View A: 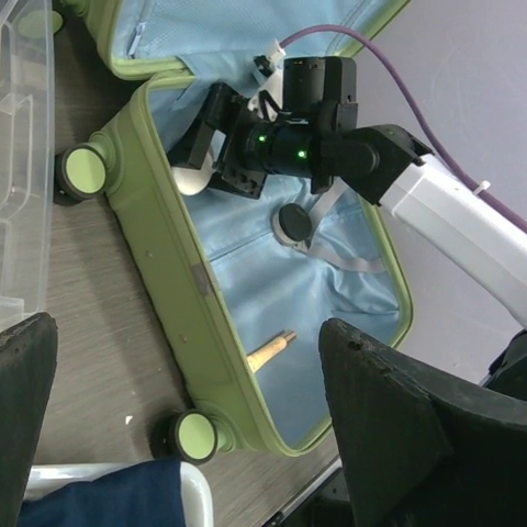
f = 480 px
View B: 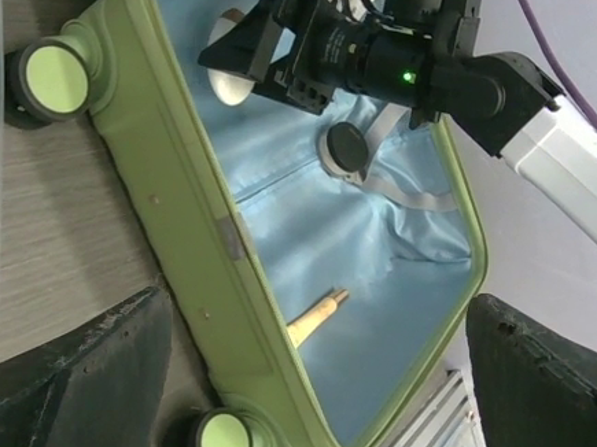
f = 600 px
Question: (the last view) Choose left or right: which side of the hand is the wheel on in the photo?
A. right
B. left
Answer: B. left

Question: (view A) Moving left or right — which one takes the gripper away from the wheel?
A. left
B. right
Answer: B. right

